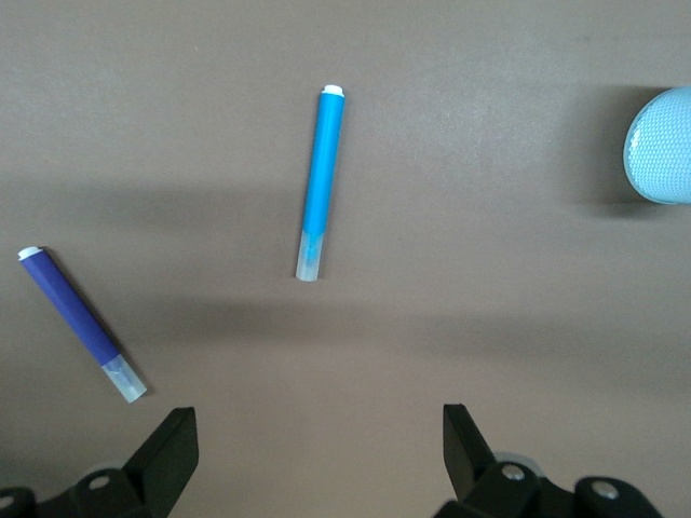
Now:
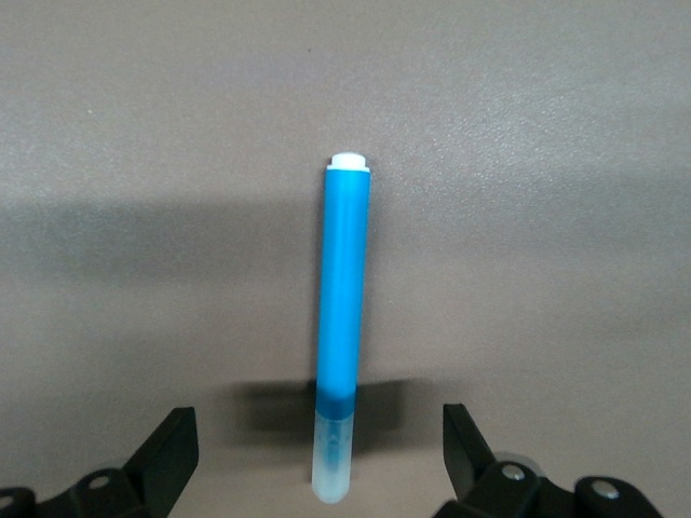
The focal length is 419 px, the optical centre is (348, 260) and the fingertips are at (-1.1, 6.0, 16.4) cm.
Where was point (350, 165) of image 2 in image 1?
[333, 91]
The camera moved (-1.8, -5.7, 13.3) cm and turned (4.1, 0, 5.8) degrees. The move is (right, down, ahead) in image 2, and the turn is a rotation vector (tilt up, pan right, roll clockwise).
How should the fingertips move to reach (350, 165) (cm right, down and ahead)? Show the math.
Match in image 1: (333, 91)
Lens distortion: small, but there's too little parallax to triangulate reliably
Depth ≈ 14.4 cm
Right of the camera = (x - centre x) × depth / focal length = (350 - 348) × 14.4 / 419 = 0.1 cm
Down from the camera = (y - centre y) × depth / focal length = (165 - 260) × 14.4 / 419 = -3.3 cm
From the fingertips = (right, down, depth) - fingertips = (0.1, -3.3, 14.4) - (-1.1, 6.0, 16.4) = (1.2, -9.3, -2.0) cm
Would the fingertips close on that exact spot? no
